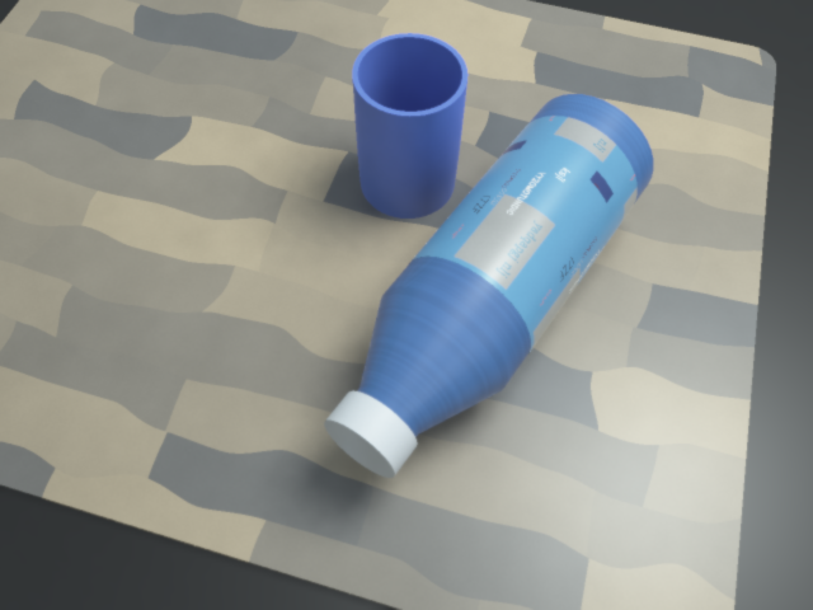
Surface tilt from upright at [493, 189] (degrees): 58
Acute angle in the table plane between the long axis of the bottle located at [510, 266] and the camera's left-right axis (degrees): 55
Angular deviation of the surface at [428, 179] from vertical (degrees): 1
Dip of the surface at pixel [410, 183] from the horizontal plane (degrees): 89
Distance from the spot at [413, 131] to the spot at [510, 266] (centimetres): 6.9
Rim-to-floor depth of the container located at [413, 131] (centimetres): 6.1
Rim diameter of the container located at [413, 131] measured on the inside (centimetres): 4.1
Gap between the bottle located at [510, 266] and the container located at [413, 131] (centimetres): 1.7
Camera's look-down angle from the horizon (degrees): 60
